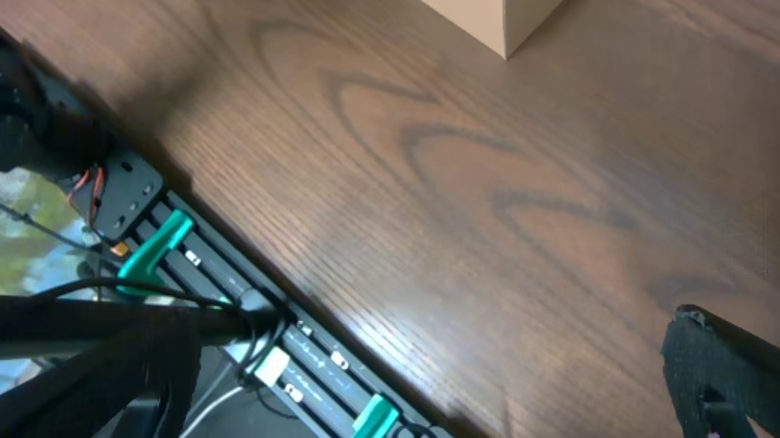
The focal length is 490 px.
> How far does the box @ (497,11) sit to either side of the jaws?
right by 5.5 centimetres
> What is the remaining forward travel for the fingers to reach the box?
33.0 centimetres
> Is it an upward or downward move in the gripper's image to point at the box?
up
